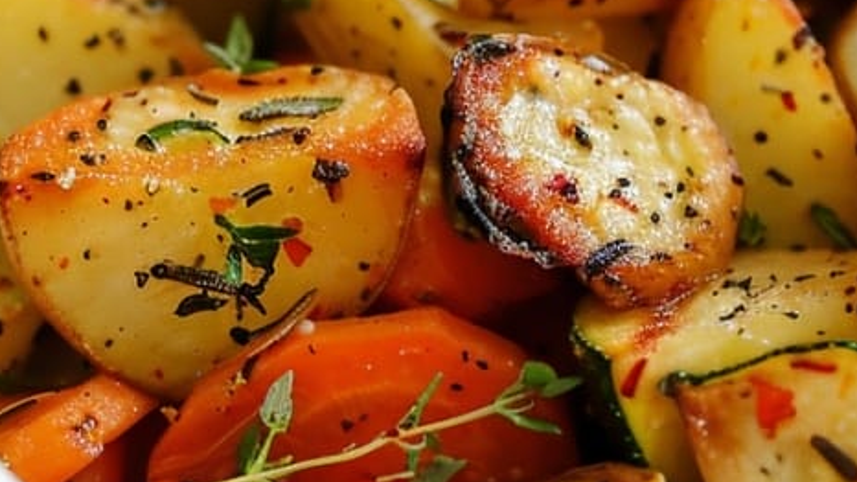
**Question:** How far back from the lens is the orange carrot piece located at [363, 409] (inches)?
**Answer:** 15.5 inches.

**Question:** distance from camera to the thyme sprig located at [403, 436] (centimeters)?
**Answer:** 39.1 centimeters.

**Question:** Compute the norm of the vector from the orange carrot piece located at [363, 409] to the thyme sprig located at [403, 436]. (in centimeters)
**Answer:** 0.6 centimeters.

